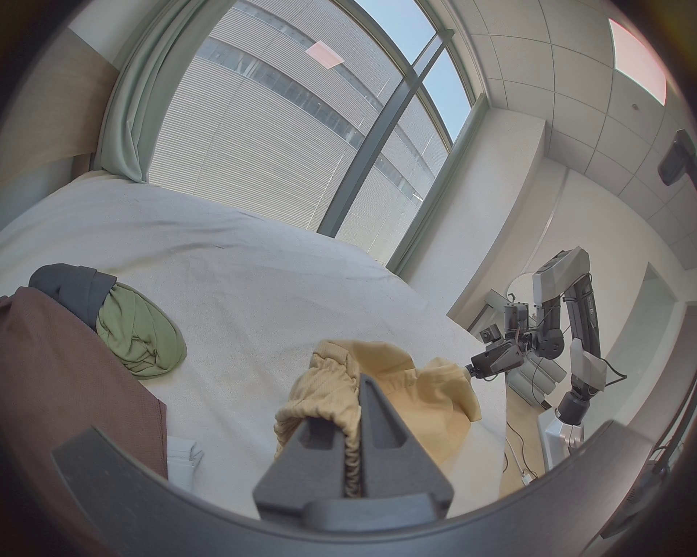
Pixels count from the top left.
range point 339,185 to point 492,139 (meters) = 2.02
point 448,207 depth (from camera) (meters) = 1.90
distance from camera to point 241,172 (meters) = 0.94
point 406,269 depth value (meters) = 2.18
